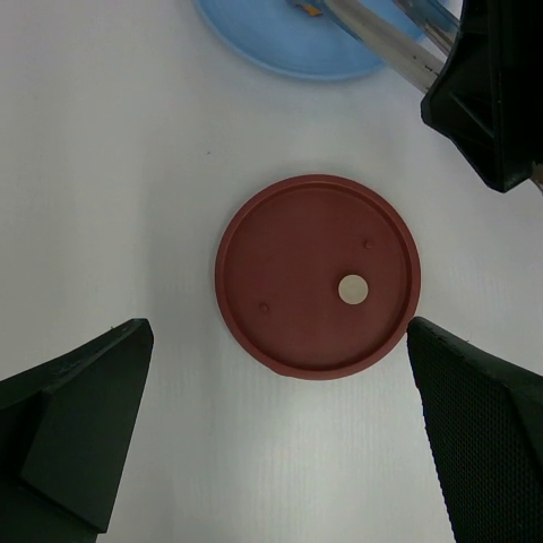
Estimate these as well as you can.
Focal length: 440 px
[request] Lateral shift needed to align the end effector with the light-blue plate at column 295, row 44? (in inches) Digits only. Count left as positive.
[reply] -0.5
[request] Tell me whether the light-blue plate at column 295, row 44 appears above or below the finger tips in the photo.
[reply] above
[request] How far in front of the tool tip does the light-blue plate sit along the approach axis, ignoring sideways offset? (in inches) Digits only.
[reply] 10.3
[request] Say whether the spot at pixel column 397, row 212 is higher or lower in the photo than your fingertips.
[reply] higher
